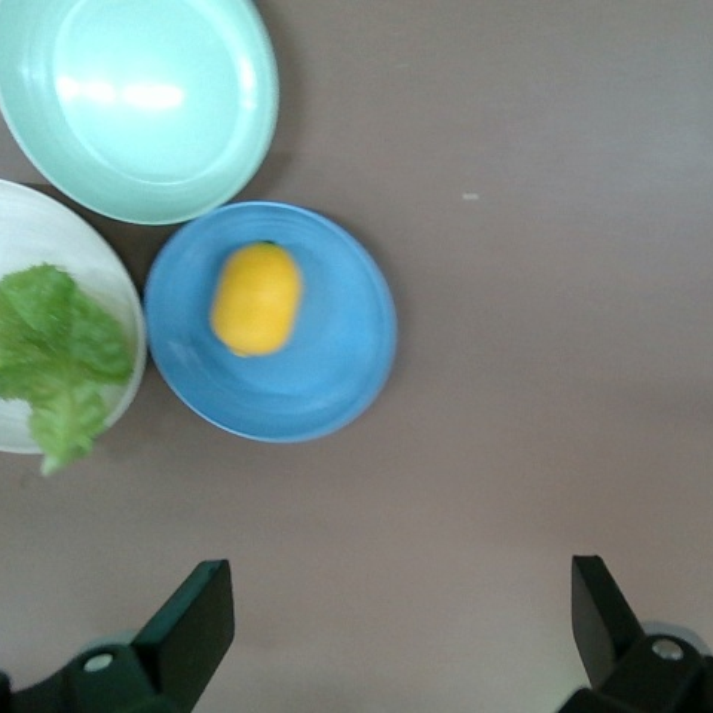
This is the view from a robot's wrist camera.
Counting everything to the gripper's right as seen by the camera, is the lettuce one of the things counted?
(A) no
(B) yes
A
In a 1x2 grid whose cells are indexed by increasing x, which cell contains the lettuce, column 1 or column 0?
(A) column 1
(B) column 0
B
